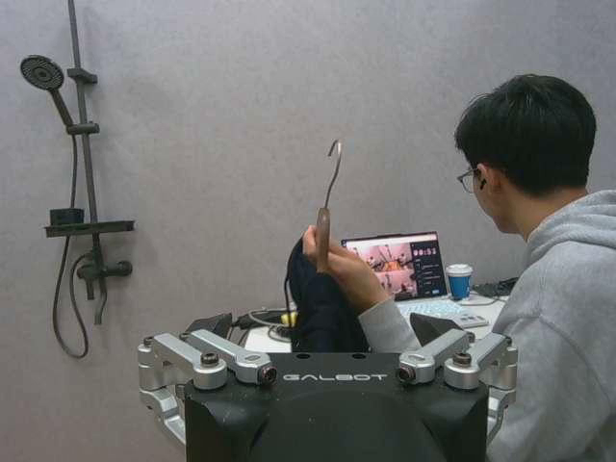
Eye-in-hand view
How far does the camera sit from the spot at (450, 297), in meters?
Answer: Around 1.314 m.
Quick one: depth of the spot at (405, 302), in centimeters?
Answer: The depth is 126.8 cm.
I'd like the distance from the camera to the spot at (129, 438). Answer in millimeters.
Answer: About 1488 mm from the camera.
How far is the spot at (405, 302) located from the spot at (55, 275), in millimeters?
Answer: I'd say 1303 mm.
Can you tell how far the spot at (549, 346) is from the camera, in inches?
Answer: 17.1 in, roughly.
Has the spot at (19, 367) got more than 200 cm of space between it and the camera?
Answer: no
